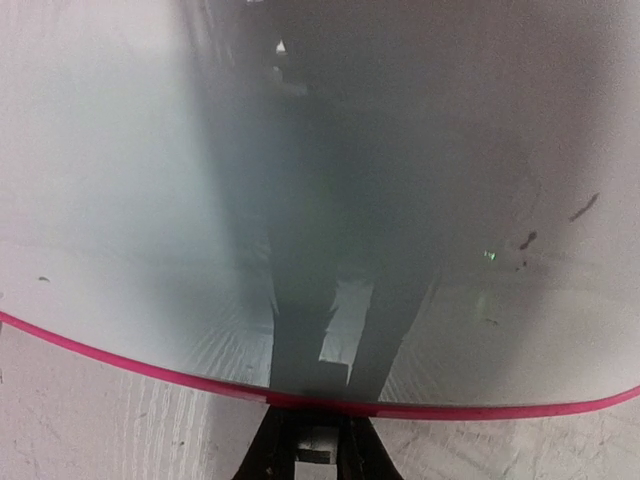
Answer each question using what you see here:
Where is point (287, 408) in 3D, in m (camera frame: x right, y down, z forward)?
(-0.007, 0.047, 0.090)

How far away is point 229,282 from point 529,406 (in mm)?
110

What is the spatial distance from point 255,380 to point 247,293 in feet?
0.093

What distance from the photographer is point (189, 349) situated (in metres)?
0.104

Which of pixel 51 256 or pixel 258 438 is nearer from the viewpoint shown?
pixel 258 438

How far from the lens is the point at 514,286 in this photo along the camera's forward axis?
0.093 meters

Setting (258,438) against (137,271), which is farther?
(137,271)

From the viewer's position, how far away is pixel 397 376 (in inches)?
3.84

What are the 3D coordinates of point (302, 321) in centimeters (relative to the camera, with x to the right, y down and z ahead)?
(-0.3, 2.4, 10.0)

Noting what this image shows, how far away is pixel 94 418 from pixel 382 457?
0.111 metres

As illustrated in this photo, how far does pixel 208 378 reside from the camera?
0.338 feet

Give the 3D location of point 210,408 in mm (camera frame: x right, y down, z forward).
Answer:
(-34, 56, 103)

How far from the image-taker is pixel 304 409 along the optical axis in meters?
0.092

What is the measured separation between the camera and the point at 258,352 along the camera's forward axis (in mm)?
102

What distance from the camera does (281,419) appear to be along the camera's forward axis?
0.080 metres

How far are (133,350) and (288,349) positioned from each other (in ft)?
0.181

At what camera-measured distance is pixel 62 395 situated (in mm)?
107

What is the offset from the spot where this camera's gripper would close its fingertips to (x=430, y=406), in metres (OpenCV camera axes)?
(0.035, 0.001, 0.002)

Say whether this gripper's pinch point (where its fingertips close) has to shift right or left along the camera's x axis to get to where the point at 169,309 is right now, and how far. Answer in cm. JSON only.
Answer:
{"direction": "left", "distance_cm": 4.9}

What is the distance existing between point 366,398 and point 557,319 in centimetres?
6.9

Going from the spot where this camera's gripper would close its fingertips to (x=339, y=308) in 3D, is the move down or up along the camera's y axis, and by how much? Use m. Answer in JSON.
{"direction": "up", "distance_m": 0.032}

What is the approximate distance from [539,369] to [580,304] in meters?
0.026

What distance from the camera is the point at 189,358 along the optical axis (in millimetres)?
103

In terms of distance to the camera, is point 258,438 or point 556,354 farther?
point 556,354

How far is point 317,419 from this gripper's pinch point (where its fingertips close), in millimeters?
9
